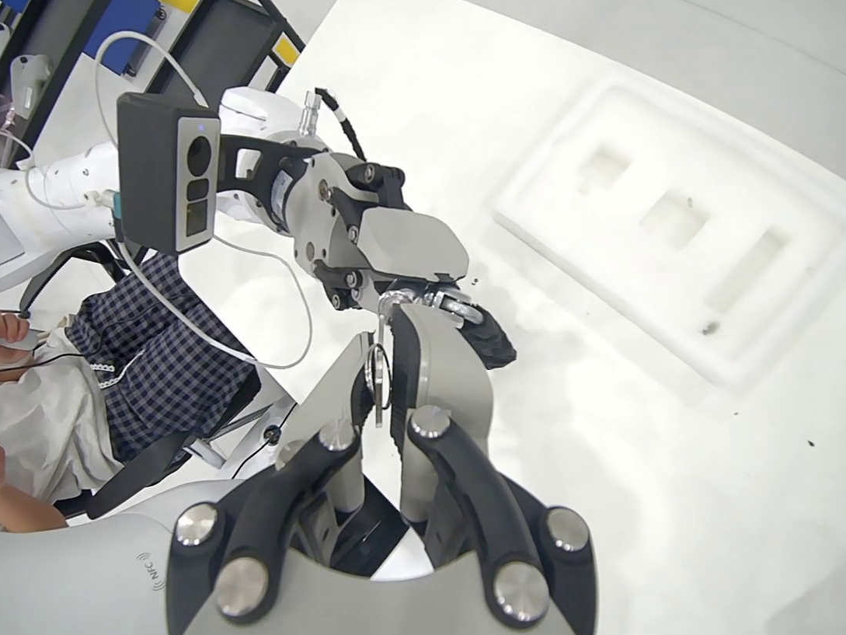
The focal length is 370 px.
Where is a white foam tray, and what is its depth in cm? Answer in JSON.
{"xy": [715, 243], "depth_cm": 35.5}
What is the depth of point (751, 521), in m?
0.346
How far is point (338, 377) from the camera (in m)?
0.110
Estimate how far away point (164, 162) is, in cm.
16.3
